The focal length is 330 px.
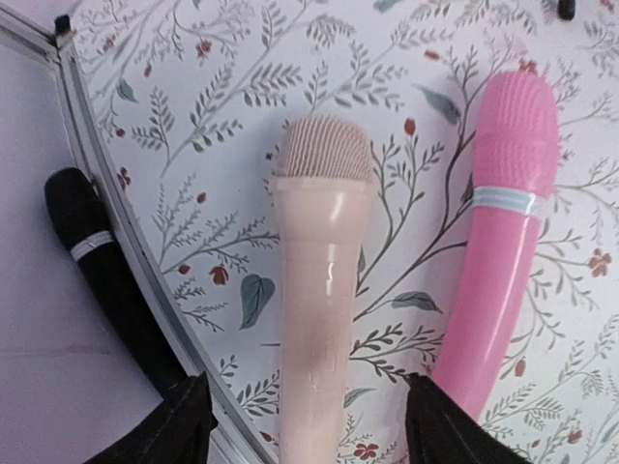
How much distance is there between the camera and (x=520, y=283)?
0.127 metres

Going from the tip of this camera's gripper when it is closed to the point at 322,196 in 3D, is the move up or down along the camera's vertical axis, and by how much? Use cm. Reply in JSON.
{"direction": "up", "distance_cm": 6.4}

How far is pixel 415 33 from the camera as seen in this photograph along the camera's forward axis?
0.562 ft

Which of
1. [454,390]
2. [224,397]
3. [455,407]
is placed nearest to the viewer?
[455,407]

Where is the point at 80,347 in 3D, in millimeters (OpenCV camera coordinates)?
(-155, 82, 180)

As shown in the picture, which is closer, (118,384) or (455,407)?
(455,407)

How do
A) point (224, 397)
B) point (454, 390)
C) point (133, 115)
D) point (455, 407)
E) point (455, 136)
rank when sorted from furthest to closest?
1. point (133, 115)
2. point (224, 397)
3. point (455, 136)
4. point (454, 390)
5. point (455, 407)

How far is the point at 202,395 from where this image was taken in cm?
8.7

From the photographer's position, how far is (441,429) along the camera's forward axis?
0.065 m

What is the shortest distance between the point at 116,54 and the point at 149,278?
0.185 meters

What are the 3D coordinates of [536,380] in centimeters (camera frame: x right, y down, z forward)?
(13.5, 8.9, 14.7)

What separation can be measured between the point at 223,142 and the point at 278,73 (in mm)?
54

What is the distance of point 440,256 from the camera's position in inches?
6.43

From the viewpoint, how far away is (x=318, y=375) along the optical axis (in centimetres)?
14.2

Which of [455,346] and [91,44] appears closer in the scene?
[455,346]

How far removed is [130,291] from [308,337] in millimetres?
149

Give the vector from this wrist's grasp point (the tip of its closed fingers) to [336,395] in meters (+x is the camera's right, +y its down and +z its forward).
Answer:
(0.014, 0.032, 0.055)

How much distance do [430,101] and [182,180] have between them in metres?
0.156

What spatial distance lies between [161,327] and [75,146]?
7.36 inches

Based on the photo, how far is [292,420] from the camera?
147 mm

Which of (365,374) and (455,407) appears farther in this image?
(365,374)

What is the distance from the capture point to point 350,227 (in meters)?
0.137

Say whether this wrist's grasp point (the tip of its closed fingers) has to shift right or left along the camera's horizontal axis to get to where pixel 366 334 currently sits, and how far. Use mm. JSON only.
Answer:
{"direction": "right", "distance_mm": 32}

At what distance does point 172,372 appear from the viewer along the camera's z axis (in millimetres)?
210

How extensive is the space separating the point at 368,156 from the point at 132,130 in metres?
0.168

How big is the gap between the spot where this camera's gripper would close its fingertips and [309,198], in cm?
7.3

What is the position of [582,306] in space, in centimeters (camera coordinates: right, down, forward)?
(16.3, 4.7, 14.3)
